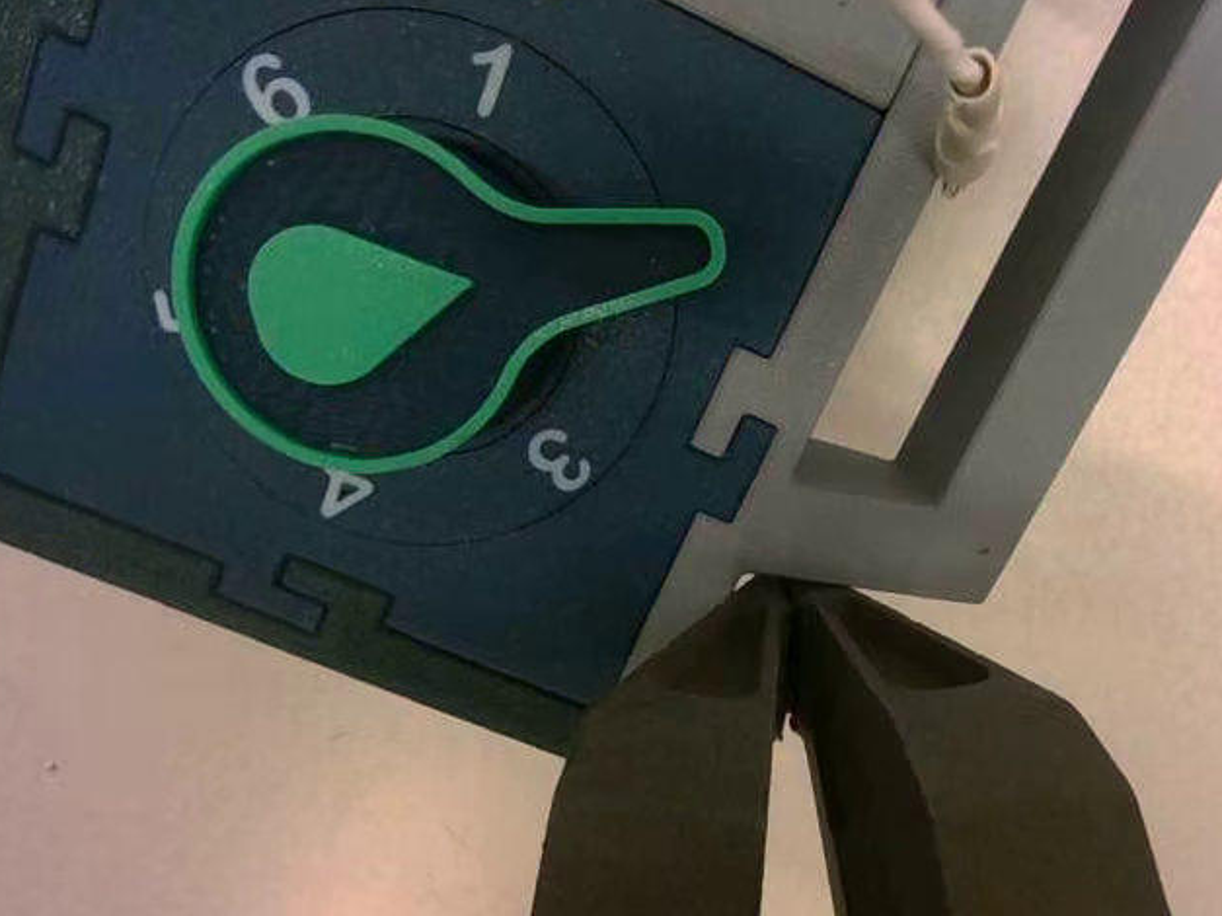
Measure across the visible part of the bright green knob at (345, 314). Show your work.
Real size ≈ 2.1 cm
Endpoints: (318, 385), (373, 243)
Size in the image = √((373 − 318)² + (385 − 243)²) = 152 px
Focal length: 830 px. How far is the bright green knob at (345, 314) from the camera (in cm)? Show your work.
Depth = focal length × real size ÷ size in the image = 830 × 2.1 ÷ 152 = 11.5 cm
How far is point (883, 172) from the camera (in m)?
0.107
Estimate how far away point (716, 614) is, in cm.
11.1
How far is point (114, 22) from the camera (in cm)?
10.1
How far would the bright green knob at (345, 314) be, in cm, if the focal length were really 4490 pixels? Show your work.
Depth = focal length × real size ÷ size in the image = 4490 × 2.1 ÷ 152 = 62.0 cm
